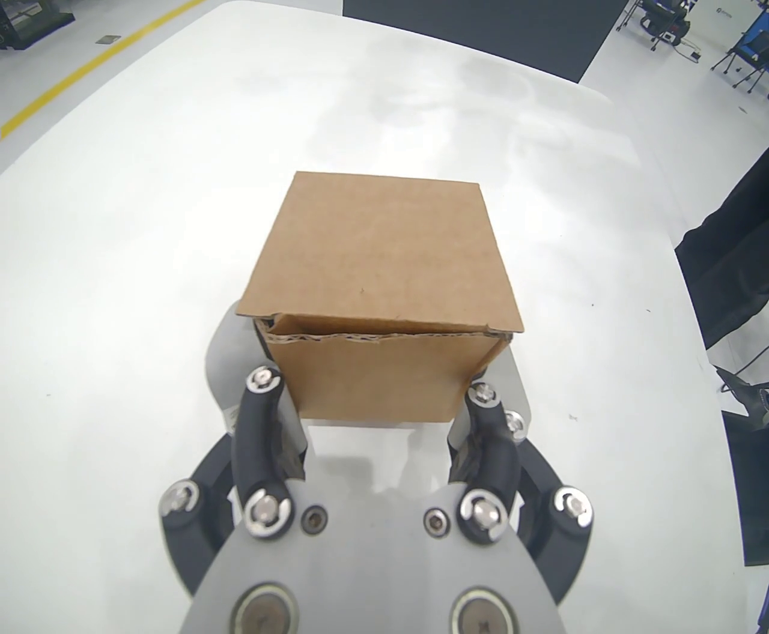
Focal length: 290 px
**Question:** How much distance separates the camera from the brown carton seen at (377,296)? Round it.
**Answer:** ~3in

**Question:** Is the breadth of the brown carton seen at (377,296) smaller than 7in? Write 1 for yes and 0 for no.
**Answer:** 1

